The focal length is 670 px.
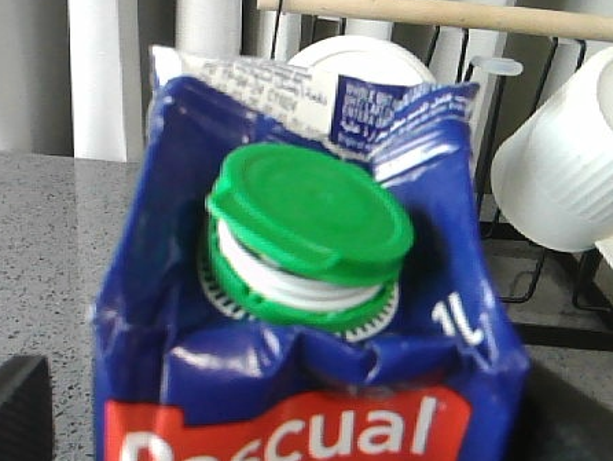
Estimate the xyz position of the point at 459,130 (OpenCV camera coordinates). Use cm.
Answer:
(2.7, -1.8, 12.0)

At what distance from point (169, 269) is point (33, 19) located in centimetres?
49.3

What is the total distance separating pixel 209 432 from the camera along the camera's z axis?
8.8 cm

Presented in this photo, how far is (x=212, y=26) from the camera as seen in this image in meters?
0.50

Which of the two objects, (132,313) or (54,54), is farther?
(54,54)

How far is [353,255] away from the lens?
0.296ft

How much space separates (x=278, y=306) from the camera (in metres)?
0.09

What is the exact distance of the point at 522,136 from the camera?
37.9 centimetres

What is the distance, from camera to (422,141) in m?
0.12

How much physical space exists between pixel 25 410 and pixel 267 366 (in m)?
0.03

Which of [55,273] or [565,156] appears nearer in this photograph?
[565,156]

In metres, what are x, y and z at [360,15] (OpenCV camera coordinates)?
(0.029, -0.116, 0.365)

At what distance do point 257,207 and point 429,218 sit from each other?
0.03 m

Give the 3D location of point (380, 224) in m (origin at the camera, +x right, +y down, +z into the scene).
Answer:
(0.011, -0.001, 0.099)

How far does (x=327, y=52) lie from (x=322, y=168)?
0.702 feet

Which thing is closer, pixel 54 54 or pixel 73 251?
pixel 73 251

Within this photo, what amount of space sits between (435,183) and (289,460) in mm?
50

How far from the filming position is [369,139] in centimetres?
13.1

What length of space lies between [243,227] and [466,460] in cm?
4.6

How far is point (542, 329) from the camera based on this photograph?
1.299 feet

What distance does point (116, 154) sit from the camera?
1.813 feet

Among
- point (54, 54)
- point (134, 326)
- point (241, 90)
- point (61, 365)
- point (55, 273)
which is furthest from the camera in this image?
point (54, 54)

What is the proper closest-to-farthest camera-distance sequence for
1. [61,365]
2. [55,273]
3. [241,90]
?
[241,90] → [61,365] → [55,273]
